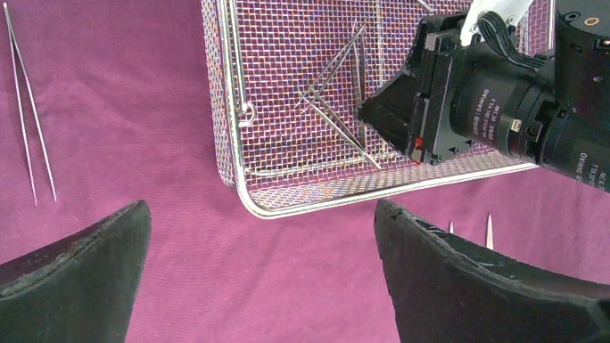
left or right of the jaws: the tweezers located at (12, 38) I'd say left.
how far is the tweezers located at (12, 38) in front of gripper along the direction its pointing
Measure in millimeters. The tweezers located at (12, 38): 140 mm.
